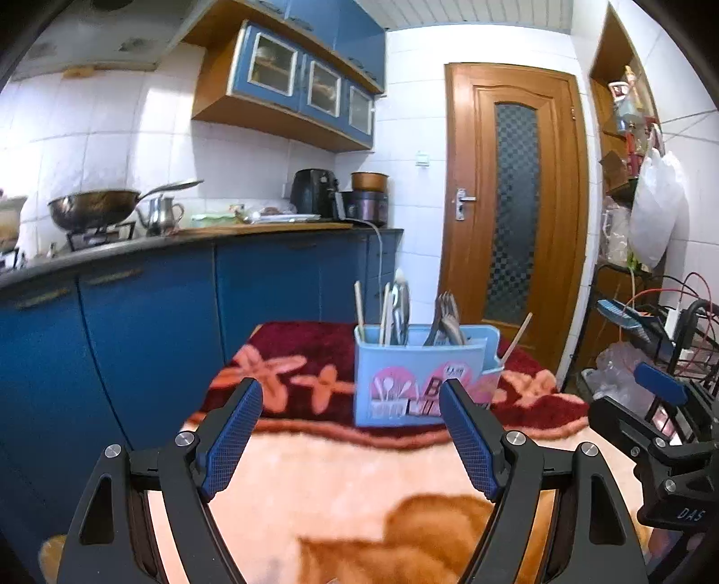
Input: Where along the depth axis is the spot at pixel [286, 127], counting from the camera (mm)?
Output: Depth: 1155 millimetres.
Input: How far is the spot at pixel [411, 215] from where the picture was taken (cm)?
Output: Around 161.6 centimetres.
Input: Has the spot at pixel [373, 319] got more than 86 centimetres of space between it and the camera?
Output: Yes
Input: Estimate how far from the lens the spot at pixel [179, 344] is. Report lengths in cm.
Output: That's 61.5 centimetres.
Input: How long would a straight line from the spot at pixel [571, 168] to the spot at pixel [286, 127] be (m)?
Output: Straight line: 1.538 metres.
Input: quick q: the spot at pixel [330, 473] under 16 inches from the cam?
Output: Yes
